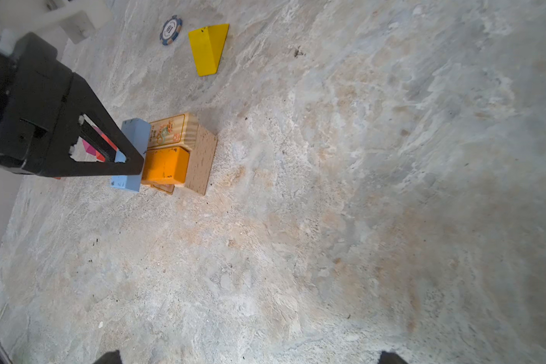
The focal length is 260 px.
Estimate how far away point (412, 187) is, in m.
0.168
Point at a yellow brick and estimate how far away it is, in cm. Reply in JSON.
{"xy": [208, 48], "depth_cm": 28.1}
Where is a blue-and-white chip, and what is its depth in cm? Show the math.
Pixel: (170, 30)
Edges: (165, 46), (176, 15)
Size in pixels = sqrt((176 - 165)**2 + (46 - 15)**2) = 33 px
True size ~ 4.3 cm
Distance from the camera = focal length * true size / size in pixels = 260 * 4.3 / 33 = 33.9 cm
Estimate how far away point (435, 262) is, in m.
0.154
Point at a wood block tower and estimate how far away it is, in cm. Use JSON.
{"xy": [180, 152], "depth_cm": 23.2}
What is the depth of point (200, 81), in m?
0.304
